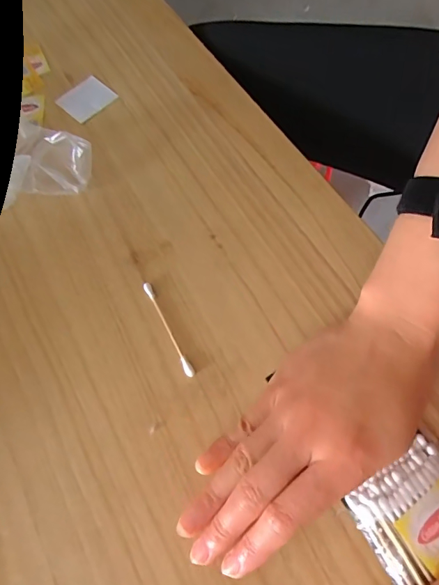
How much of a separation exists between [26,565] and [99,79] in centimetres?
36.6

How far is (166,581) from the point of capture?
0.228 meters

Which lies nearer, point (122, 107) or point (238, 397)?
point (238, 397)

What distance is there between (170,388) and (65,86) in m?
0.284

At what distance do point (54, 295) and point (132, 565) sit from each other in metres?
0.175

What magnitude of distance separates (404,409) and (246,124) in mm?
249

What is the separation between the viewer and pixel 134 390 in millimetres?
268

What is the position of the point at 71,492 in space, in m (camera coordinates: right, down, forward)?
(-0.086, 0.116, 0.246)

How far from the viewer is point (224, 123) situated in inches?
13.88

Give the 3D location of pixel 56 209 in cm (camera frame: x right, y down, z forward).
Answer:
(-12.5, -6.3, 32.7)

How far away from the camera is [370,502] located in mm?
227

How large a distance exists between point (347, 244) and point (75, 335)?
0.198 metres

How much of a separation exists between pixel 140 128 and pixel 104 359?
0.643 ft

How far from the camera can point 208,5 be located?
110.3cm

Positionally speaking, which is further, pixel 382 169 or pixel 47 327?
pixel 382 169

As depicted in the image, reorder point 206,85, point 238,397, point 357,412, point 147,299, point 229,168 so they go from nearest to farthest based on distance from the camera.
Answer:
point 357,412
point 238,397
point 147,299
point 229,168
point 206,85

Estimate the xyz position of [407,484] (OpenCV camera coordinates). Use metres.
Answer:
(0.101, 0.103, 0.229)

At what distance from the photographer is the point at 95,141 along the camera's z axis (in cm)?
34.9

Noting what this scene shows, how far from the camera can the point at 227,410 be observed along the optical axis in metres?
0.260

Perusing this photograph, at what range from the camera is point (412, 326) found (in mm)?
230

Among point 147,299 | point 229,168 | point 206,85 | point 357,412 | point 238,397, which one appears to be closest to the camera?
point 357,412

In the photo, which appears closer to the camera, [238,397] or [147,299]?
[238,397]

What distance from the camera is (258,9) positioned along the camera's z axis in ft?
4.072
